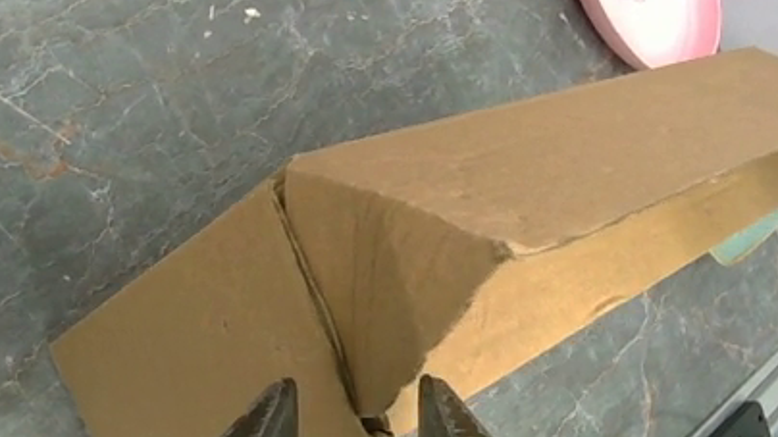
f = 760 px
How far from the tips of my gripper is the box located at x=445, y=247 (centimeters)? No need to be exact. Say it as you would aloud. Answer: Three centimetres
